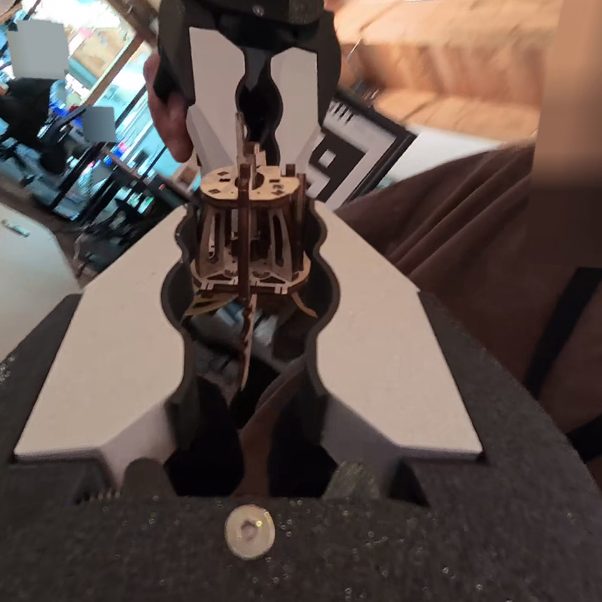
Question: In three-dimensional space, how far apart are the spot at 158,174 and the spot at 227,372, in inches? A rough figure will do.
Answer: approx. 95 inches

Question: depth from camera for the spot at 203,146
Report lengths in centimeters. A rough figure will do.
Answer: approx. 16 centimeters

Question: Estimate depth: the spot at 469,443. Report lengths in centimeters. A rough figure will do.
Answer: approx. 7 centimeters

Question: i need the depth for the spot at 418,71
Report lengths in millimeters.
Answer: approx. 4204 millimeters

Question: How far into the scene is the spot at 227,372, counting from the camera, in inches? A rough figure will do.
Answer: approx. 28 inches

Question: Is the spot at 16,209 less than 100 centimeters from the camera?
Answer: no

